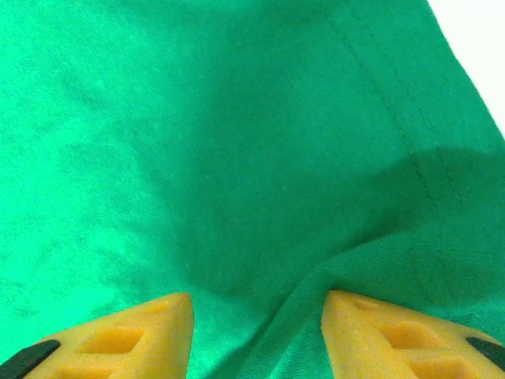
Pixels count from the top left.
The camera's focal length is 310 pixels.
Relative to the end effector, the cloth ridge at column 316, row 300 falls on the right.
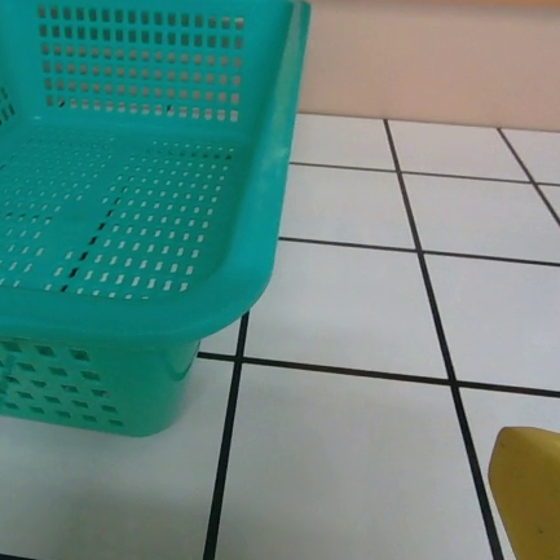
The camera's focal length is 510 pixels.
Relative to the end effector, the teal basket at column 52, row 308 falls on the left.
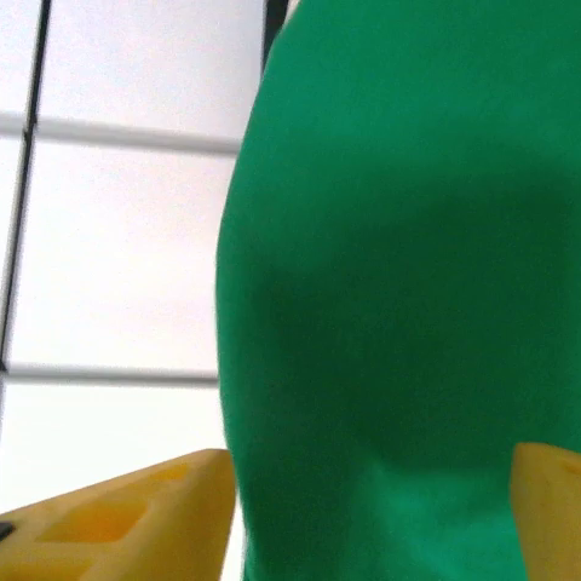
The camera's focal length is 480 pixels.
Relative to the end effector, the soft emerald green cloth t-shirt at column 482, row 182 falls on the right.
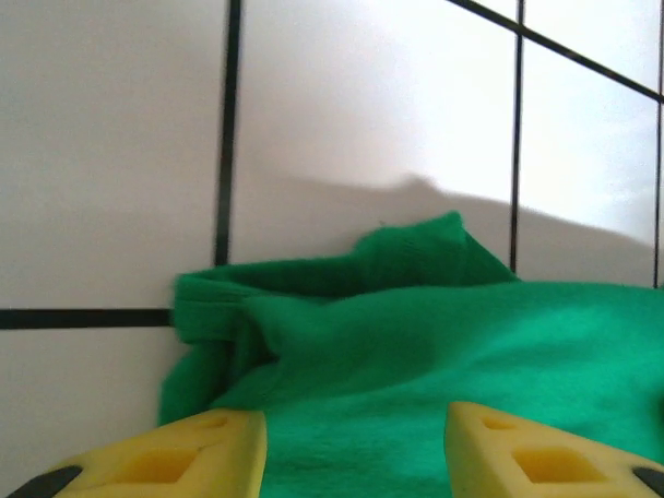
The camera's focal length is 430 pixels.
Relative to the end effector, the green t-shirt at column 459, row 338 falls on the right.
